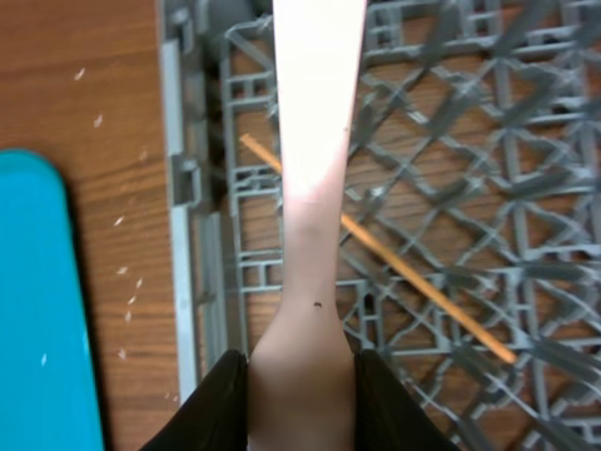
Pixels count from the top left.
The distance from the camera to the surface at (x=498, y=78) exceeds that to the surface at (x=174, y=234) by 75 millimetres.
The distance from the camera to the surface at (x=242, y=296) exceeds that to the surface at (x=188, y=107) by 70 millimetres.
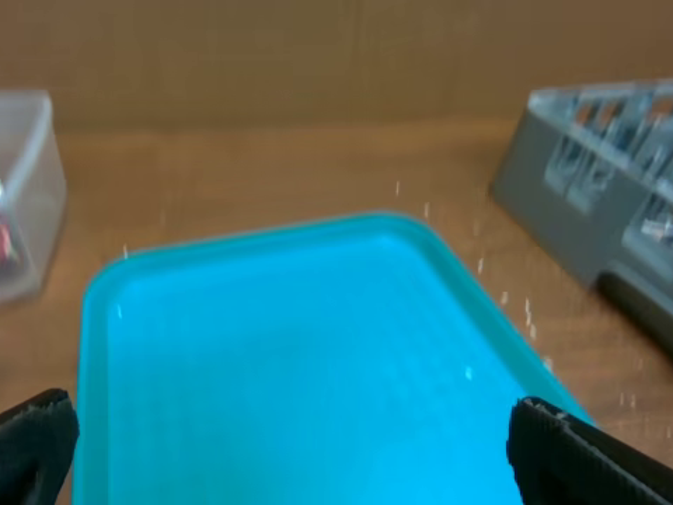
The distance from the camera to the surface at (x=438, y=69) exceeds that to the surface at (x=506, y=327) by 266 millimetres.
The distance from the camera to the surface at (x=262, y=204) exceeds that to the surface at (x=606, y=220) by 71 millimetres.
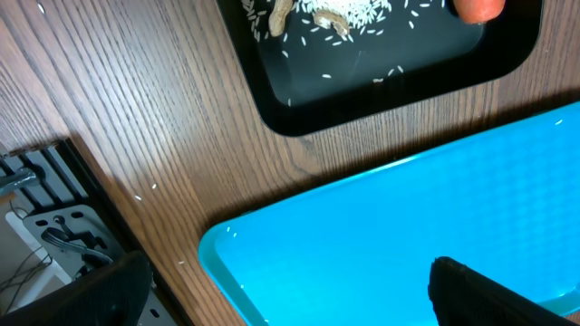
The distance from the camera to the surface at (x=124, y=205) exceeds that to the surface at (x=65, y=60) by 66 millimetres.
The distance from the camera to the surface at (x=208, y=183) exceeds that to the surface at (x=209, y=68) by 51 millimetres.
